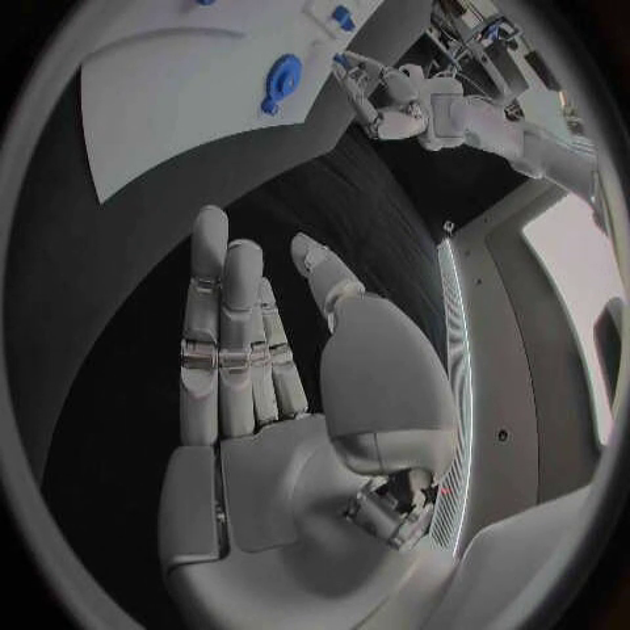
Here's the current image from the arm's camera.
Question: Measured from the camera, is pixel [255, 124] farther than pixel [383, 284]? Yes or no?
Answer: no

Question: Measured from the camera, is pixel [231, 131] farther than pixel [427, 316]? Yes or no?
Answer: no

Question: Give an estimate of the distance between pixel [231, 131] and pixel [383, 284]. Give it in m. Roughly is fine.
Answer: roughly 1.17 meters

